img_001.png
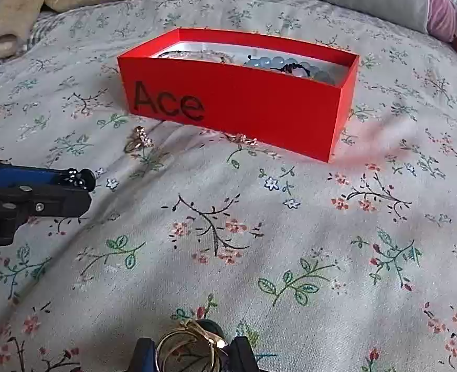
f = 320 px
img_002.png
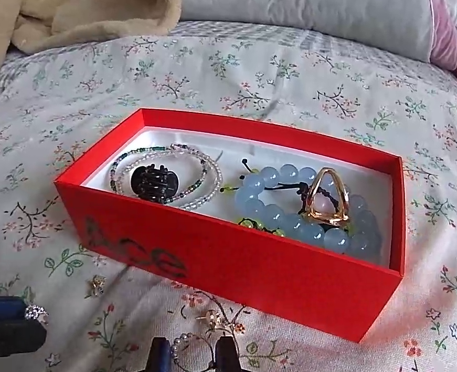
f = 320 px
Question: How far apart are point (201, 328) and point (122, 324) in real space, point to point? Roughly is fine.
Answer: 0.04 m

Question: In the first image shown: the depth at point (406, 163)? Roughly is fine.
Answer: 0.22 m

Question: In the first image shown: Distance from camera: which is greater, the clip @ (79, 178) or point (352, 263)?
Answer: the clip @ (79, 178)

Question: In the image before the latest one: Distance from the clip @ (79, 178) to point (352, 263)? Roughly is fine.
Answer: 0.17 m

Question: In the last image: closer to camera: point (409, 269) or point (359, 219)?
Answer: point (359, 219)

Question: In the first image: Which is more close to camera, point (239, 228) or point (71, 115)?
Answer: point (239, 228)

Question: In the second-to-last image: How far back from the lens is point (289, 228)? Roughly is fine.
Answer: 0.17 m

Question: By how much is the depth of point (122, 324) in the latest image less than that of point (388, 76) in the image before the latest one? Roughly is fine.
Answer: 0.24 m

